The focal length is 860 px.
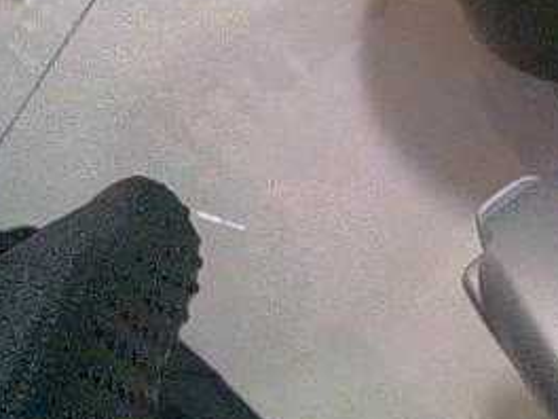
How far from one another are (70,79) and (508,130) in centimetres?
37.4

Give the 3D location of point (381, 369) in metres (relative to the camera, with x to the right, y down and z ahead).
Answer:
(0.071, 0.109, 0.599)

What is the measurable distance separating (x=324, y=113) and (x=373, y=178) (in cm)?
6.7

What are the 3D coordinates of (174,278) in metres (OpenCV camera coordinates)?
(-0.011, 0.007, 0.096)

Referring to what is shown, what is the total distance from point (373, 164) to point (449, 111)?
6.8 centimetres

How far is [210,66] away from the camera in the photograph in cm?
70.7

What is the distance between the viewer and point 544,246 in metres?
0.211

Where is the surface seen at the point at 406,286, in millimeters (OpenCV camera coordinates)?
(89, 54, 605)

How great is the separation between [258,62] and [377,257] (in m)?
0.187

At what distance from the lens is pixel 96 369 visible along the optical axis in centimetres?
7.7

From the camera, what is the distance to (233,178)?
2.226 ft

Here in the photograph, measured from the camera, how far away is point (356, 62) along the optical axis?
654mm

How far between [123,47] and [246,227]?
0.647 ft

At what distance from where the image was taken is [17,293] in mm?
75

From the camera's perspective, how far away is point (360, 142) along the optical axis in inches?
25.22

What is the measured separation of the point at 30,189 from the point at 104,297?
2.273 feet

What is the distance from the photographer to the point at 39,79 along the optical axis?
0.765 meters

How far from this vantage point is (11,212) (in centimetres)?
75.1
